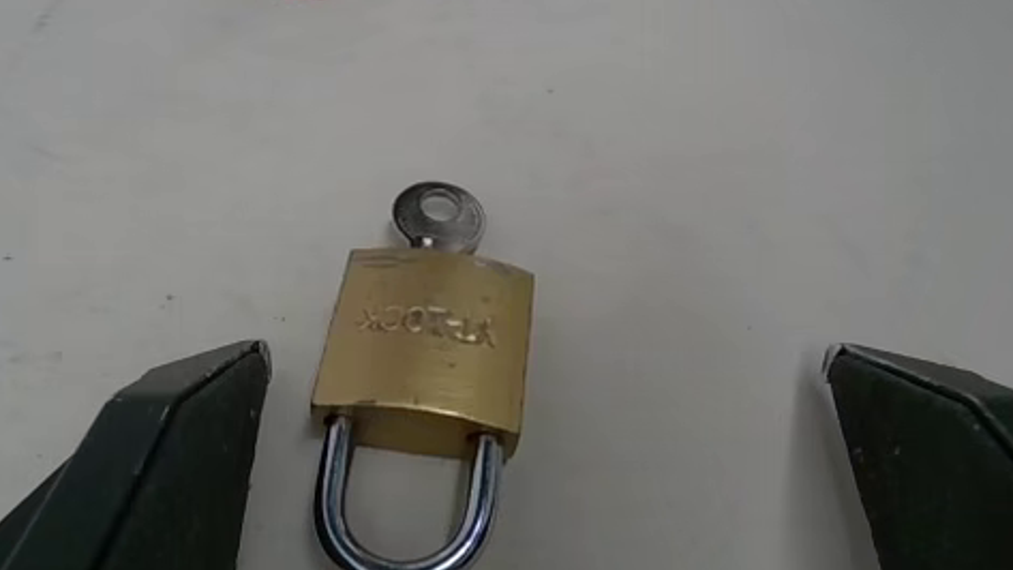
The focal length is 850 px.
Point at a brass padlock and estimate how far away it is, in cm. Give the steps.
Location: (427, 343)
Opposite edges: (317, 376), (524, 396)
Apparent size = √((524 - 317)² + (396 - 376)²) = 208 px
True size ≈ 2.4 cm
Depth = focal length · true size / apparent size = 850 · 2.4 / 208 = 9.8 cm
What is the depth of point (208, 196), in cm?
12.1
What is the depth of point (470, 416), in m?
0.093
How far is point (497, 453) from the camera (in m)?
0.095
